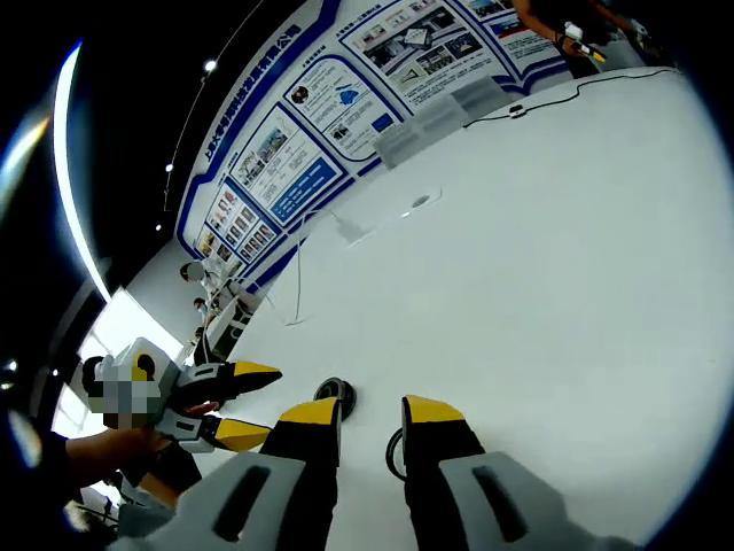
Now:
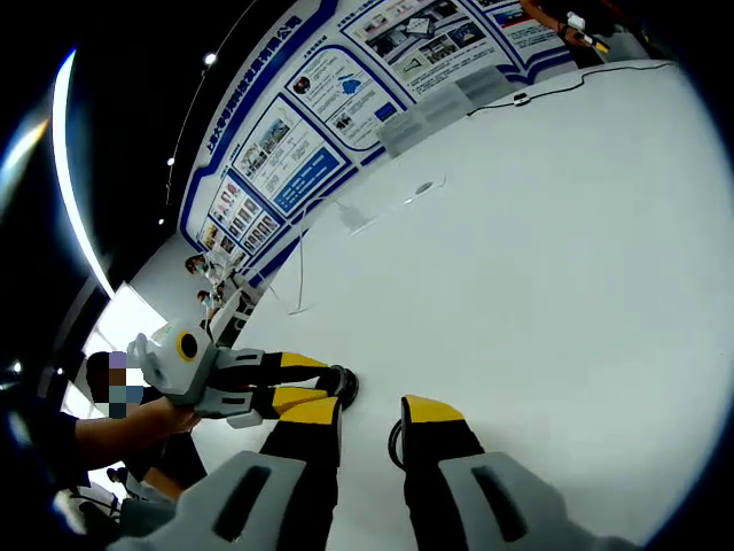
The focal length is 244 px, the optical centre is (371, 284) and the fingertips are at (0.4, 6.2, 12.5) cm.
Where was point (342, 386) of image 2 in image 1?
[341, 396]
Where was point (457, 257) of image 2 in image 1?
[453, 270]
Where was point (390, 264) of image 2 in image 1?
[388, 277]
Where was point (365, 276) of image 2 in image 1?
[363, 288]
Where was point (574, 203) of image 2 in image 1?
[568, 216]
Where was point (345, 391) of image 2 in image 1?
[344, 402]
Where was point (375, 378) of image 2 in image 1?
[373, 388]
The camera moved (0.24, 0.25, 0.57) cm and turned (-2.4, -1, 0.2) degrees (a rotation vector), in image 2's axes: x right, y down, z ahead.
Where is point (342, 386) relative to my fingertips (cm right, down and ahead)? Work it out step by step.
Match in image 1: (341, 396)
Lens distortion: small
Without the rotation = (341, 396) rotated by (2.4, 1, -0.2) degrees = (346, 384)
Disparity in x = 346 - 342 = 4 px, too small to triangulate
Depth: about 19.4 cm
Right of the camera: about -2.5 cm
Down from the camera: about 8.6 cm
Offset = (right, down, depth) - fingertips = (-2.5, 8.6, 19.4) - (0.4, 6.2, 12.5) = (-2.9, 2.4, 6.9) cm
Between the fingers? no
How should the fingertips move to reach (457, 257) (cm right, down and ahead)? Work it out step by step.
Match in image 1: (453, 270)
Lens distortion: small
Without the rotation = (453, 270) rotated by (2.4, 1, -0.2) degrees = (458, 259)
Disparity in y = 259 - 257 = 2 px, too small to triangulate
Depth: about 23.3 cm
Right of the camera: about 8.5 cm
Down from the camera: about -2.7 cm
Offset = (right, down, depth) - fingertips = (8.5, -2.7, 23.3) - (0.4, 6.2, 12.5) = (8.1, -8.9, 10.8) cm
Between the fingers? no
